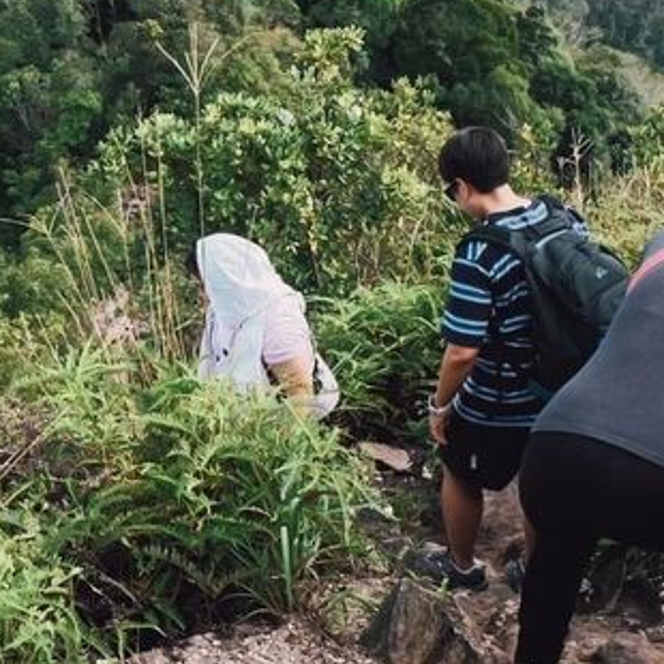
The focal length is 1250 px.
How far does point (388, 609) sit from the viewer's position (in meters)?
2.85

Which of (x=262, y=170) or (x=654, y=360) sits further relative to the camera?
(x=262, y=170)

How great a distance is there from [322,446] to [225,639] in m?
0.53

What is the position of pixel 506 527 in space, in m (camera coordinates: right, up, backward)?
(0.53, -0.60, -3.81)

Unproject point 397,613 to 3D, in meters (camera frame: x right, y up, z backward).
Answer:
(0.15, -0.64, -2.83)

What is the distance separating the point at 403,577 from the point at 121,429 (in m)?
0.80

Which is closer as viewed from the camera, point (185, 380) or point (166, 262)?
point (185, 380)

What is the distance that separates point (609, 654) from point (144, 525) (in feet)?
3.67

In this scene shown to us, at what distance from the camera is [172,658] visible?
2801 mm

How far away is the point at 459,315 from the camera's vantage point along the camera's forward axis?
297 centimetres

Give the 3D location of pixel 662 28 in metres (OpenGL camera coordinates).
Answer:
(15.40, 14.09, -59.29)

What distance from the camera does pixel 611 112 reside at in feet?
110

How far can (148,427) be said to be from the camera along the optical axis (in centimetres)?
311

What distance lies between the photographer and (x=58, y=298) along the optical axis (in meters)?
4.84

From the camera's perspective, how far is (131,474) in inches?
120

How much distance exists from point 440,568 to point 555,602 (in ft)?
2.87

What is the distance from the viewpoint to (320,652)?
2839mm

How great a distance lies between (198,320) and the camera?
14.1 feet

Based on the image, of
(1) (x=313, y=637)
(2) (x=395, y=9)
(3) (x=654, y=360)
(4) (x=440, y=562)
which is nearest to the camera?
(3) (x=654, y=360)

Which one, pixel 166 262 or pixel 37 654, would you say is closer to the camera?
pixel 37 654

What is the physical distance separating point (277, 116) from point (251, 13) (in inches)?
1088

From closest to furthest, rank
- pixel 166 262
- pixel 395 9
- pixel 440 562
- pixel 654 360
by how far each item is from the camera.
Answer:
1. pixel 654 360
2. pixel 440 562
3. pixel 166 262
4. pixel 395 9

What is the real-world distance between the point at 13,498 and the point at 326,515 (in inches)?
30.3
